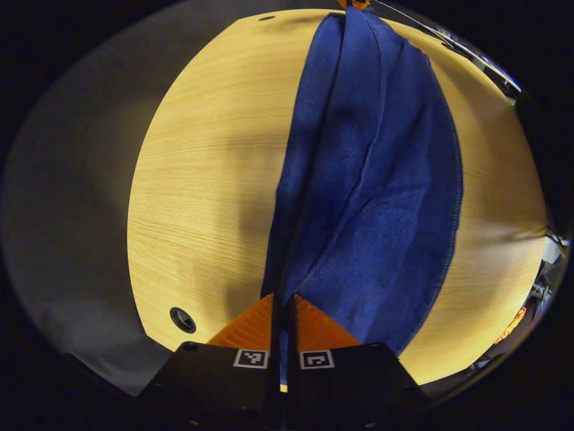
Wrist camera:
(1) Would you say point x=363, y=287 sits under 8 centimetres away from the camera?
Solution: no
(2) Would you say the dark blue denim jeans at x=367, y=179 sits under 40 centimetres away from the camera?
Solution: yes
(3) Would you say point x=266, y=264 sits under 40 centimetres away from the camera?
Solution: yes
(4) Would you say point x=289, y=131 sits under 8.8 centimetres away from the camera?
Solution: no
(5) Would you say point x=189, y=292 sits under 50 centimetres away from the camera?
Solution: yes
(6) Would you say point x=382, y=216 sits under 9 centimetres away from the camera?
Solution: no
